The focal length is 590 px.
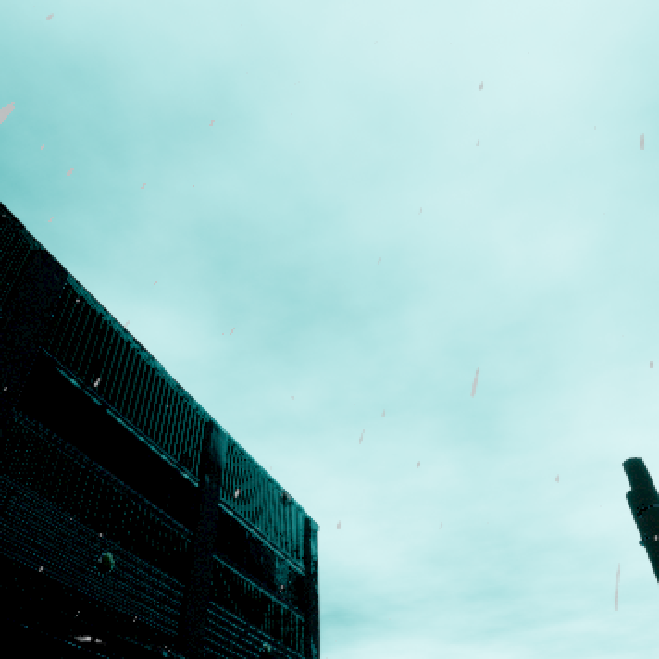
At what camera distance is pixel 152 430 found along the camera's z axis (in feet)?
56.4

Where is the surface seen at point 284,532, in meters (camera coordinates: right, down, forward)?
(-1.77, 8.08, 23.24)

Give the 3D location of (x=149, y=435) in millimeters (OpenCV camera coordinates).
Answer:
(-5138, 3087, 16967)

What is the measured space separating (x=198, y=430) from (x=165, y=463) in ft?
7.53

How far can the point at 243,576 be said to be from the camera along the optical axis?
19.4m

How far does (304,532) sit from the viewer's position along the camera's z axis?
25.1 m

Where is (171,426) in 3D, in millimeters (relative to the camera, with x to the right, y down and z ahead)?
(-4818, 3021, 18150)

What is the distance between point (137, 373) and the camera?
17.4 m

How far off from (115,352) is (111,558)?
5596 mm

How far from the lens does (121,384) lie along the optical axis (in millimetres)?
16501

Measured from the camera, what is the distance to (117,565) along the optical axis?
560 inches

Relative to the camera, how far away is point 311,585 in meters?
23.7

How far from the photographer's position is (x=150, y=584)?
49.6 ft

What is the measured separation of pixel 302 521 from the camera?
25.3 meters
